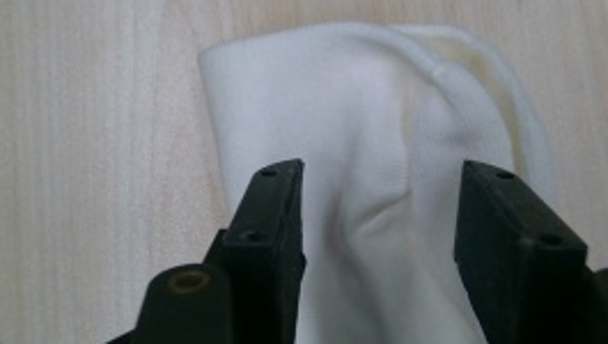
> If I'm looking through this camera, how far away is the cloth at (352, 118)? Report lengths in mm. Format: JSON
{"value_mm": 120}
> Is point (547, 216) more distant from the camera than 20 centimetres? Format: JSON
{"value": false}
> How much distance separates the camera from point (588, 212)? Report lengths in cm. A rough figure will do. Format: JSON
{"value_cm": 13}
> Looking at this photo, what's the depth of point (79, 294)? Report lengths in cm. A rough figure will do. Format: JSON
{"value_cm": 14}
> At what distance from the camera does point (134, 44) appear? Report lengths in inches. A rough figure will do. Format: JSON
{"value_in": 6}
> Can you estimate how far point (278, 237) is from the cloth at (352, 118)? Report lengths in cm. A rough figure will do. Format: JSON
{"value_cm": 5}
